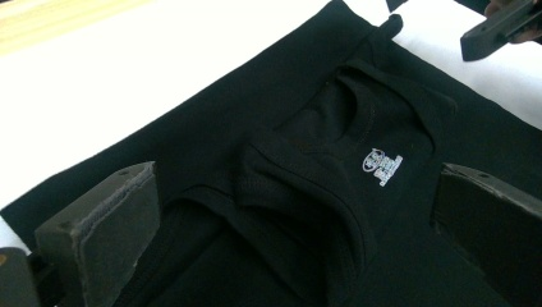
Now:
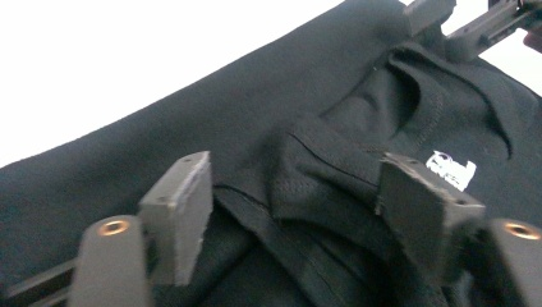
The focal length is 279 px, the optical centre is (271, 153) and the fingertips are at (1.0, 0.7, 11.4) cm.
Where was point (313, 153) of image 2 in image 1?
[266, 157]
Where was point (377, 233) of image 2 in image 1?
[315, 211]
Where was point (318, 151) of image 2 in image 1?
[270, 156]
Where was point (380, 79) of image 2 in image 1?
[329, 93]
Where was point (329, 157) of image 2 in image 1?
[277, 160]
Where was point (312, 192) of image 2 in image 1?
[264, 186]
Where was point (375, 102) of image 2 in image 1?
[323, 113]
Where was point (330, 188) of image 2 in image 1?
[277, 183]
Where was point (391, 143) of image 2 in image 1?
[336, 145]
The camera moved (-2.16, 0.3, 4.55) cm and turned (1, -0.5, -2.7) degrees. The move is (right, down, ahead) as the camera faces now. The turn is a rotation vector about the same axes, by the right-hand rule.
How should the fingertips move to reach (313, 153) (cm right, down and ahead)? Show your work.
In image 1: (266, 157)
Lens distortion: small
Without the rotation = (266, 157) rotated by (-1, 0.5, 2.7) degrees = (268, 162)
Disparity in x = 268 − 313 = -45 px
Pixels from centre = 268 − 271 = -3 px
Depth = (focal length × move right − pixels from centre × move ahead) / disparity = (279 × (-2.16) − (-3) × 4.55) / (-45) = (-602.64 − (-13.65)) / (-45) = -588.99 / (-45) = 13.1 cm
Right of the camera = (x − centre x) × depth / focal length = (313 − 271) × 13.1 / 279 = 2.0 cm
Down from the camera = (y − centre y) × depth / focal length = (153 − 153) × 13.1 / 279 = 0.0 cm
From the fingertips = (right, down, depth) − fingertips = (2.0, 0.0, 13.1) − (1.0, 0.7, 11.4) = (1.0, -0.7, 1.7) cm
Between the fingers? no
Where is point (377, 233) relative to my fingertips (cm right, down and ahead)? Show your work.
In image 1: (315, 211)
Lens distortion: small
Without the rotation = (315, 211) rotated by (-1, 0.5, 2.7) degrees = (315, 218)
Disparity in x = 315 − 377 = -62 px
Pixels from centre = 315 − 271 = 44 px
Depth = (focal length × move right − pixels from centre × move ahead) / disparity = (279 × (-2.16) − 44 × 4.55) / (-62) = (-602.64 − 200.2) / (-62) = -802.84 / (-62) = 12.9 cm
Right of the camera = (x − centre x) × depth / focal length = (377 − 271) × 12.9 / 279 = 4.9 cm
Down from the camera = (y − centre y) × depth / focal length = (233 − 153) × 12.9 / 279 = 3.7 cm
From the fingertips = (right, down, depth) − fingertips = (4.9, 3.7, 12.9) − (1.0, 0.7, 11.4) = (3.9, 3.0, 1.5) cm
Between the fingers? no
